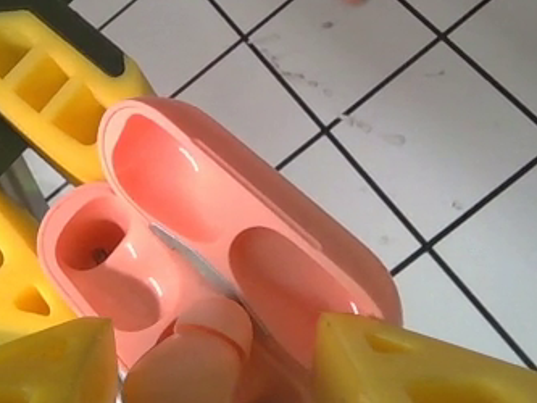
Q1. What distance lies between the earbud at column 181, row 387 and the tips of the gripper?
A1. 8 millimeters

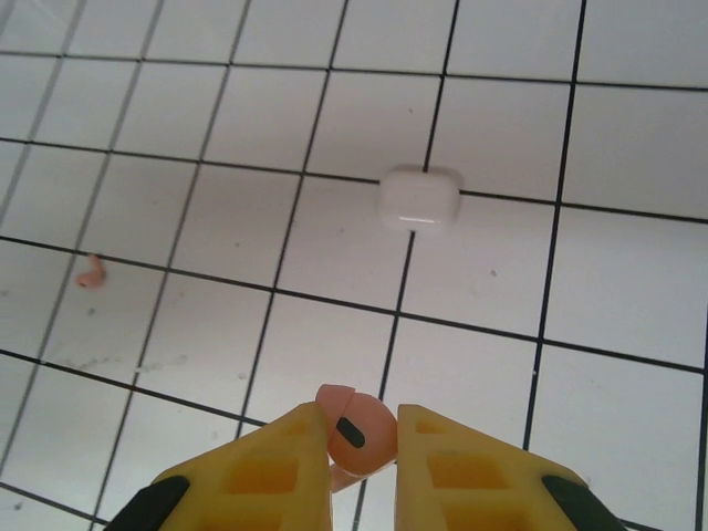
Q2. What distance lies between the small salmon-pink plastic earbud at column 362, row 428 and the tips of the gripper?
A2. 11 millimeters

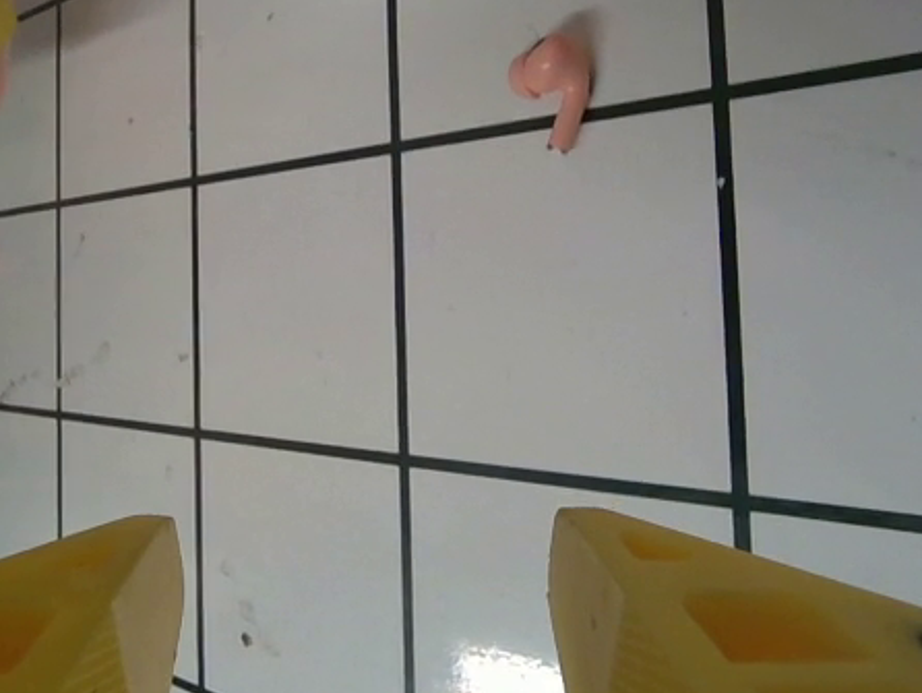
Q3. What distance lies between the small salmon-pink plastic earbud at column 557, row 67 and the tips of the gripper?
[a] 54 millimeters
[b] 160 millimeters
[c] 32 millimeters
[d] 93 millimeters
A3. b

